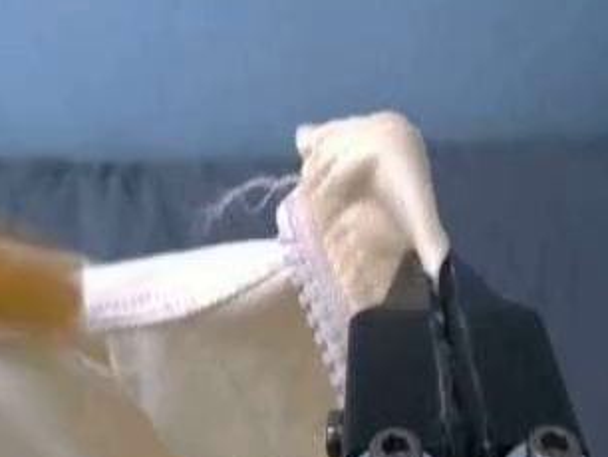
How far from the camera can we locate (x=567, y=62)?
56.7 cm

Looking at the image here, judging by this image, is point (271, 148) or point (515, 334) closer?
point (515, 334)

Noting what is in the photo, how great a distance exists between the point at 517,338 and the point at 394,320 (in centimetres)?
2.2

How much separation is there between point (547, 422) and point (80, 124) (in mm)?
866

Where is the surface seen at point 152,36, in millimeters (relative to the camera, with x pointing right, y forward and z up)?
(-166, 759, 158)

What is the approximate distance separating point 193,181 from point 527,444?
72.3 centimetres

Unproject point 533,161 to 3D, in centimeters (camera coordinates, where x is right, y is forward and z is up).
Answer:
(22.2, 61.5, 4.8)

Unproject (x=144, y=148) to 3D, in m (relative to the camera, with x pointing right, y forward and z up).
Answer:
(-0.201, 0.863, 0.075)

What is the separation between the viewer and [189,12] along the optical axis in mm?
717

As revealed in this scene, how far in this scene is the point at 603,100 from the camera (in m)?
0.569

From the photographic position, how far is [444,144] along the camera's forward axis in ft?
2.196

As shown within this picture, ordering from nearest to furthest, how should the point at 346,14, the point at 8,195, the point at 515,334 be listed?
the point at 515,334
the point at 346,14
the point at 8,195

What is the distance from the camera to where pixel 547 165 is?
606 millimetres

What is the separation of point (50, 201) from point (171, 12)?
10.53 inches

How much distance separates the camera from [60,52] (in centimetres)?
83.2

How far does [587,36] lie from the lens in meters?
0.547

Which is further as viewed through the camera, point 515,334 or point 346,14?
point 346,14

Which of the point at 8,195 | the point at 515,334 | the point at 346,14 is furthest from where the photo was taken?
the point at 8,195

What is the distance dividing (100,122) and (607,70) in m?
0.610

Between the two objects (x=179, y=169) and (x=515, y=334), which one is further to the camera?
(x=179, y=169)

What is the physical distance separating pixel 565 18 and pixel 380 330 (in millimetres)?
502

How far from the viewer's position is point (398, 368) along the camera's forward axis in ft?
0.353

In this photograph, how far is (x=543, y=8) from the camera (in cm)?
55.2
